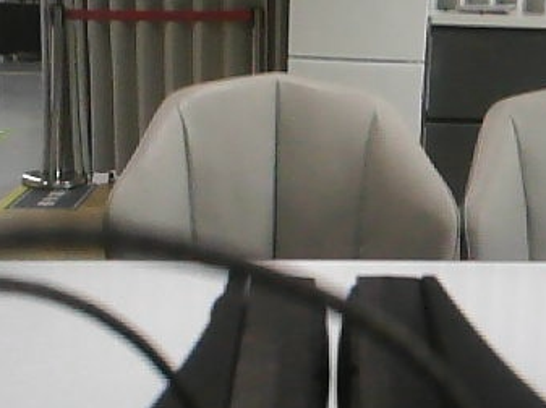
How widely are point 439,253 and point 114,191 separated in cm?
43.5

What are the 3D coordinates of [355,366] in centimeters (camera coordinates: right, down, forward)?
(1.1, 2.1, 10.4)

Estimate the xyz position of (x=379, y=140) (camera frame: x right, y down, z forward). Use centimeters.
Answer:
(15.2, -9.1, 112.6)

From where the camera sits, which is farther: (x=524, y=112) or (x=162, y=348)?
(x=524, y=112)

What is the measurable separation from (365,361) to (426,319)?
0.01 meters

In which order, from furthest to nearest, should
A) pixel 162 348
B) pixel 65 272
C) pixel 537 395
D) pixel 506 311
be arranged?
pixel 65 272 → pixel 506 311 → pixel 162 348 → pixel 537 395

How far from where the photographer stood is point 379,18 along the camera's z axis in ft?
9.62

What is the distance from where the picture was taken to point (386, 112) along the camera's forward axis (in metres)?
1.15

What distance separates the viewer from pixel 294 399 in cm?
9.5

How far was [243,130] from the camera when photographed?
1.15 meters

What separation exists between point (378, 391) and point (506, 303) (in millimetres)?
729

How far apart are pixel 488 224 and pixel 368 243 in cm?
16.8

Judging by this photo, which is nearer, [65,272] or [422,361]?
[422,361]

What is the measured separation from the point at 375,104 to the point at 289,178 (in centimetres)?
16.8

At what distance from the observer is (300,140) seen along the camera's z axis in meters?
1.16

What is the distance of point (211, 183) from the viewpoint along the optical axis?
44.07 inches

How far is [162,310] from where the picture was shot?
2.517ft

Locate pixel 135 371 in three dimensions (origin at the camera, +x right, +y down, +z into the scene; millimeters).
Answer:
(-108, 132, 658)

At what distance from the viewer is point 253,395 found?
3.74 inches

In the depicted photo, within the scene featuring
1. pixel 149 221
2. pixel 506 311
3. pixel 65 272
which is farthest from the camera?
pixel 149 221

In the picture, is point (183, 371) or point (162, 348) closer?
point (183, 371)

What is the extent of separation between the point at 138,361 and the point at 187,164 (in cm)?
46.9

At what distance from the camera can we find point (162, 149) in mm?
1082
